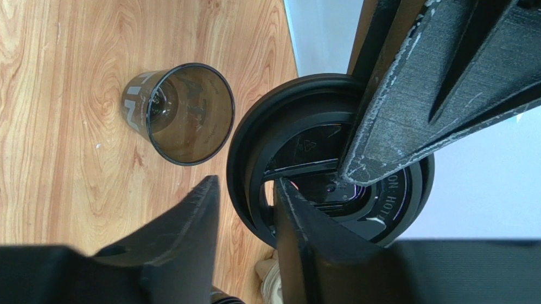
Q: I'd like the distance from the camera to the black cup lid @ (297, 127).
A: 13.1 centimetres.
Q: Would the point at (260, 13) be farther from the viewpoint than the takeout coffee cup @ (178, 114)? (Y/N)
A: Y.
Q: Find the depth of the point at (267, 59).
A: 46.6 centimetres.
